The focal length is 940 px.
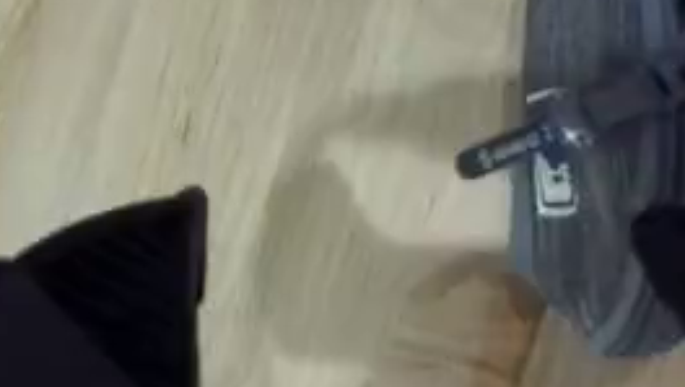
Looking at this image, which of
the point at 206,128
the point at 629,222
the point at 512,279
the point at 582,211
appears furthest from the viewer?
the point at 206,128

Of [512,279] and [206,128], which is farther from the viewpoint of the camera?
[206,128]

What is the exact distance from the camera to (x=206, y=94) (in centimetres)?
36.7

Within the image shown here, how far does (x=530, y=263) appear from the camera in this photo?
320 mm

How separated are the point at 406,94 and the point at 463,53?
0.025 meters

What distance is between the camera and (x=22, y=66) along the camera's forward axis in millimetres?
388

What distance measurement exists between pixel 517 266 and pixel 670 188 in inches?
3.61

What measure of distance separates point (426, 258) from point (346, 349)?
4.5 cm

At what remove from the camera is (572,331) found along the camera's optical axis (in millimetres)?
335

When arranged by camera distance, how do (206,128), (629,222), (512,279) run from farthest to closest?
(206,128)
(512,279)
(629,222)

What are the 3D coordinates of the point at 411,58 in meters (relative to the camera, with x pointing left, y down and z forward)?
(-0.024, -0.049, 0.349)

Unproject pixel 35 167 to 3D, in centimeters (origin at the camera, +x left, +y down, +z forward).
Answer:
(13.0, -1.1, 38.6)

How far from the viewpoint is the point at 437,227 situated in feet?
1.135

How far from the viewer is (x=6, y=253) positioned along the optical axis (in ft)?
1.276

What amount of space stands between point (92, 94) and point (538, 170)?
0.604ft

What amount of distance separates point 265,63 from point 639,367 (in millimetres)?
168

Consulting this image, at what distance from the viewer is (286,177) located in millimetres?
359

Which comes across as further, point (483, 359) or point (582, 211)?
point (483, 359)

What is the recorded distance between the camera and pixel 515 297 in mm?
340

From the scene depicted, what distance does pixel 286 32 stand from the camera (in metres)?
0.360

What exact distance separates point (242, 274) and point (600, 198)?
144mm

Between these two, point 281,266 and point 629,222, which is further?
point 281,266

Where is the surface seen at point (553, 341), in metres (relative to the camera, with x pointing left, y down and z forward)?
(-0.071, 0.050, 0.337)
